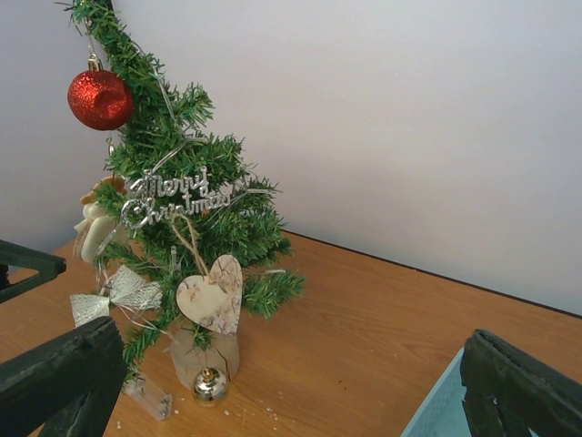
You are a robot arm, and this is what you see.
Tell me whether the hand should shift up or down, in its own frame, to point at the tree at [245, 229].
down
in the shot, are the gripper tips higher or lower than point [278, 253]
lower
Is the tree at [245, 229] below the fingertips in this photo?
no
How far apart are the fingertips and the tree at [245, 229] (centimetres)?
27.4
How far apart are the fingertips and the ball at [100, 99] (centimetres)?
27.4
